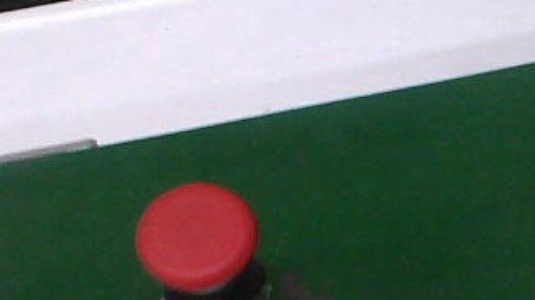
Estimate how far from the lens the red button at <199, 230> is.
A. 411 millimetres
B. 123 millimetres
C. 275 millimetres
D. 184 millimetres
C
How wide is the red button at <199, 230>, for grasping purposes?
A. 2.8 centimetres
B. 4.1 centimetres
B
